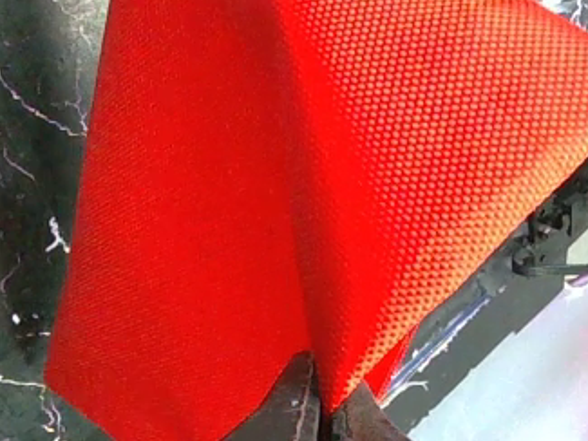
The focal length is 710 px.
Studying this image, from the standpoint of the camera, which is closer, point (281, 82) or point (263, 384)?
point (281, 82)

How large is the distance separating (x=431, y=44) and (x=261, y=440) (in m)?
0.068

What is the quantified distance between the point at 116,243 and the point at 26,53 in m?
0.080

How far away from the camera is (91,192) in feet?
0.593

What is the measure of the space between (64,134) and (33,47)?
0.029 meters

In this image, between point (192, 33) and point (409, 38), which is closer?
point (409, 38)

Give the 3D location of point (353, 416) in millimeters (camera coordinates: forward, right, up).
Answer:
(103, 9, -29)

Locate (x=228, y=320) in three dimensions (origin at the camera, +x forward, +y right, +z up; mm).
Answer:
(158, -14, -22)

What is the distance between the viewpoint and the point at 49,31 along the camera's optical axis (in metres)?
0.223

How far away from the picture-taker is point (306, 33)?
0.407ft

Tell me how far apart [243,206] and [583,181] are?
394 millimetres

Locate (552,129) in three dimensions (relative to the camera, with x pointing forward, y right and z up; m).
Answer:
(0.110, 0.040, 0.014)

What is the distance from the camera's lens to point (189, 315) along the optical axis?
0.543ft

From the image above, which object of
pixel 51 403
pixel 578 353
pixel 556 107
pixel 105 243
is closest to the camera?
pixel 556 107

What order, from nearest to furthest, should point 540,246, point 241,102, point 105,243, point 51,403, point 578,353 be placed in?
1. point 241,102
2. point 105,243
3. point 51,403
4. point 540,246
5. point 578,353

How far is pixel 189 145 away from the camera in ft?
0.520

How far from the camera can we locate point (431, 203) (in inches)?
4.30

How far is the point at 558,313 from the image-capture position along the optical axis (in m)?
0.551

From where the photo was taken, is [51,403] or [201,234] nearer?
[201,234]

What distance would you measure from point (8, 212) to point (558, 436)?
1.932 feet

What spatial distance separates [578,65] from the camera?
0.113 m

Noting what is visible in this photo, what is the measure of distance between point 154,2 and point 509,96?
0.085 meters

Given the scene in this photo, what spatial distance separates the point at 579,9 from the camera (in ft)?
1.372
